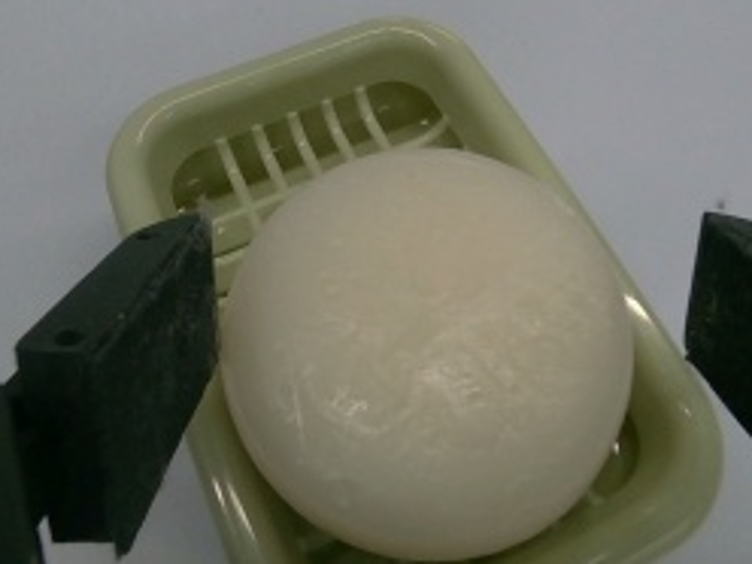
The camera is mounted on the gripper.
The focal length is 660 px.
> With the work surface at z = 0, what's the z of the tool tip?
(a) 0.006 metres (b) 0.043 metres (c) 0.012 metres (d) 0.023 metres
b
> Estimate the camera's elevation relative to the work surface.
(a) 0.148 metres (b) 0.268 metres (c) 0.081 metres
a
